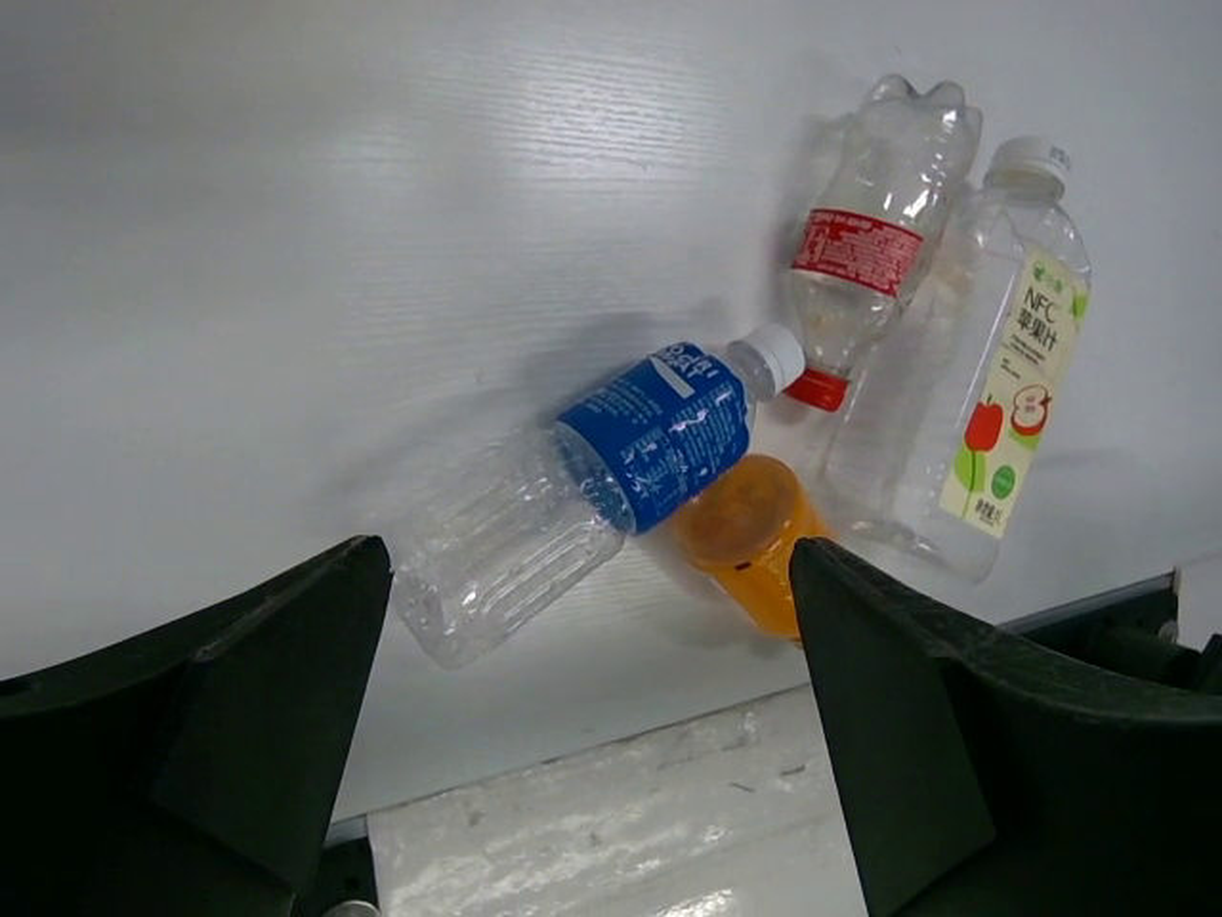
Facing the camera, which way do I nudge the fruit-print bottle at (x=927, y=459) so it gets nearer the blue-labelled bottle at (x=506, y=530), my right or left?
right
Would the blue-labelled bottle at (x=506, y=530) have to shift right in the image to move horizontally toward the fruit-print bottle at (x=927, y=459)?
yes
